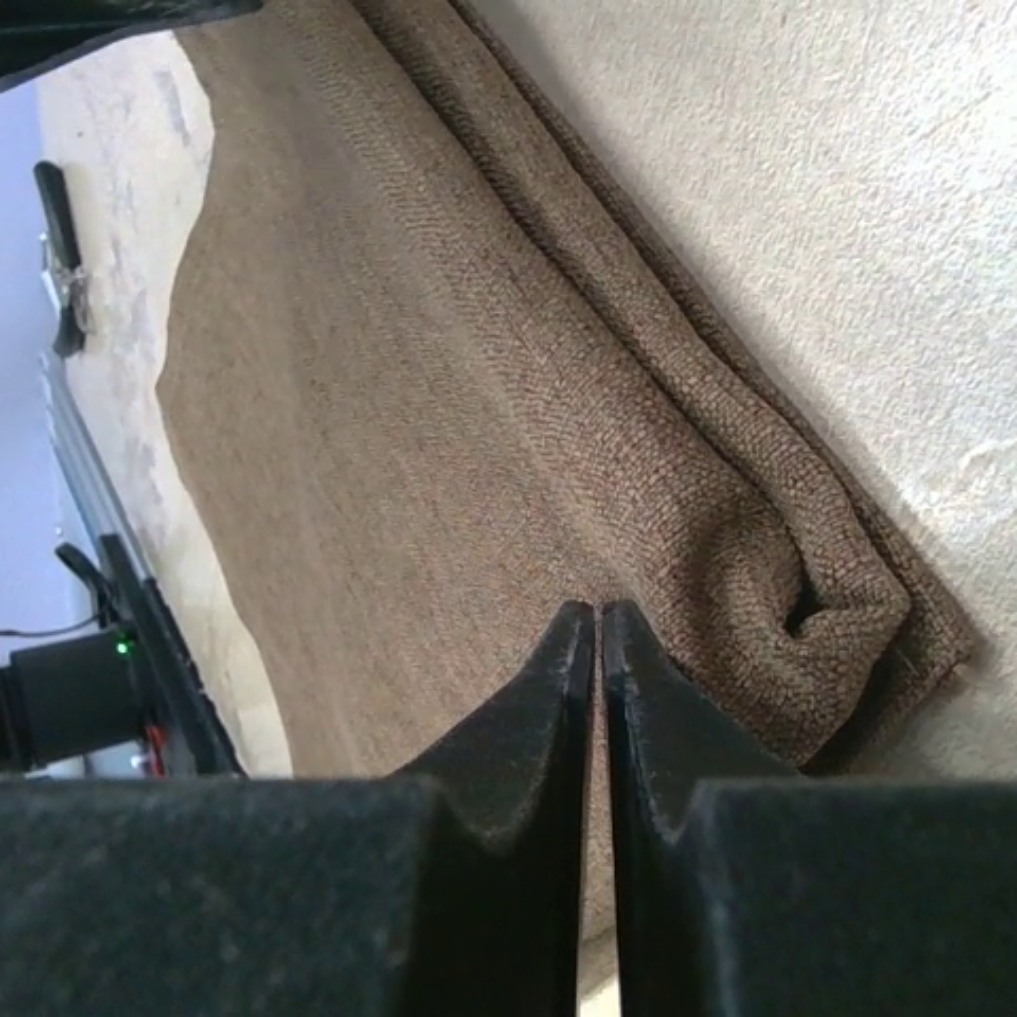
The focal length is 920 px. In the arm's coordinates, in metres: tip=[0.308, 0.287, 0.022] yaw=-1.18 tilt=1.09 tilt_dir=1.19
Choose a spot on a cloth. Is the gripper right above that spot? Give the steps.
Cloth: pixel (488, 435)
Where the gripper would land: (637, 608)
Gap right in the picture ≈ -0.038 m
Gap up in the picture ≈ 0.025 m
Picture right, in the arm's axes = (cos(yaw), sin(yaw)) = (cos(-1.18), sin(-1.18)) = (0.381, -0.925)
Picture up, in the arm's axes = (-sin(yaw), cos(yaw)) = (0.925, 0.381)
Move = gap right * picture right + gap up * picture up = -0.038 * (0.381, -0.925) + 0.025 * (0.925, 0.381) = (0.009, 0.045) m
Target = tip + move = (0.308, 0.287) + (0.009, 0.045) = (0.317, 0.332) m
Distance to move = sqrt(0.009^2 + 0.045^2) = 0.046 m
Lined up (within 0.02 m)? 0.046 >= 0.02, so no
